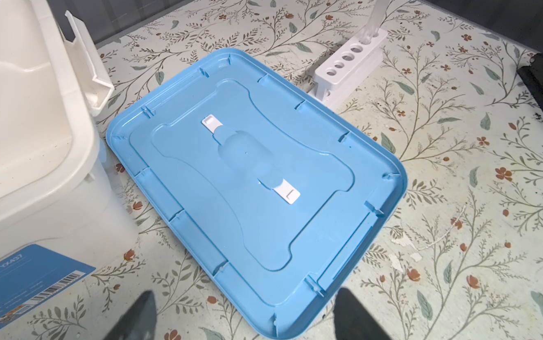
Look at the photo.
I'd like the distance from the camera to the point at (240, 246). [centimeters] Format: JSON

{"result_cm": 30.1}

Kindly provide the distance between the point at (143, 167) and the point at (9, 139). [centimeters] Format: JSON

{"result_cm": 16.5}

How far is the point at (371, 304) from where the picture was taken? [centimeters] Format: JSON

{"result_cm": 29.2}

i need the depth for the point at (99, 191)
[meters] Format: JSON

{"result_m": 0.190}

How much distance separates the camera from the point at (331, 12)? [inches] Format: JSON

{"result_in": 20.5}

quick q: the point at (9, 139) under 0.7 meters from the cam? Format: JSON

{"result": true}

